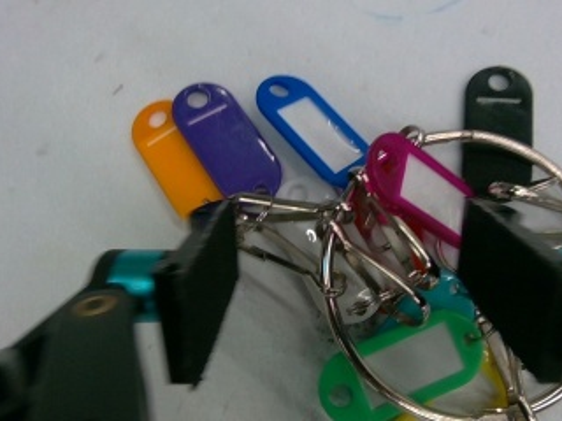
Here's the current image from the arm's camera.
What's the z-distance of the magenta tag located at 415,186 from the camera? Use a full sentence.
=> The magenta tag located at 415,186 appears at a camera distance of 104 mm.
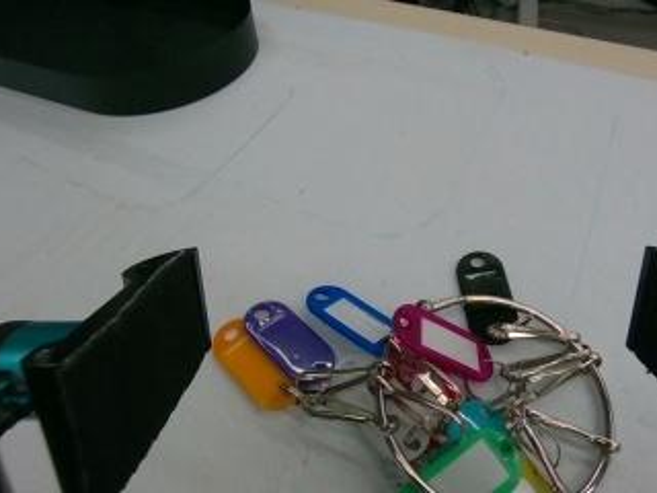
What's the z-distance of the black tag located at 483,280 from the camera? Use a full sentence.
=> The black tag located at 483,280 appears at a camera distance of 199 mm.
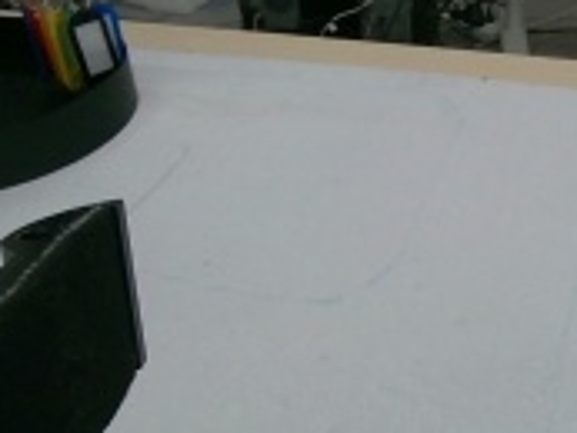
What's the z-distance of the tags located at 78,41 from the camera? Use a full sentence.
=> The tags located at 78,41 appears at a camera distance of 415 mm.
